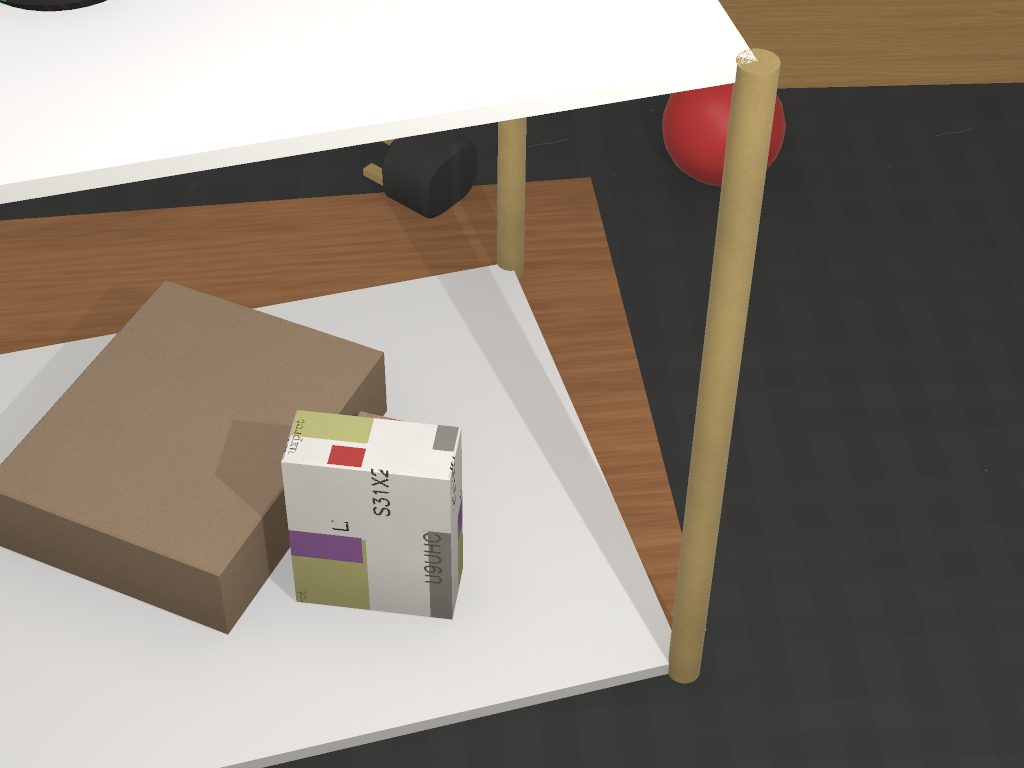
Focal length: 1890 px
<question>Camera-to-plug seen at (427, 171) range (cm)? Round it.</question>
<answer>~90 cm</answer>
<question>Distance of the plug seen at (427, 171) relative to the box seen at (375, 513) (cm)? Round it.</question>
<answer>~25 cm</answer>
<question>Distance of the spot at (506, 292) from the lens (cm)? Round it.</question>
<answer>~88 cm</answer>
<question>camera to the box seen at (375, 513) distance pls
Give it in cm. Round it.</question>
<answer>~70 cm</answer>
<question>Depth check: which is nearer the camera, the spot at (688, 642) or the spot at (631, 191)?</question>
<answer>The spot at (688, 642)</answer>
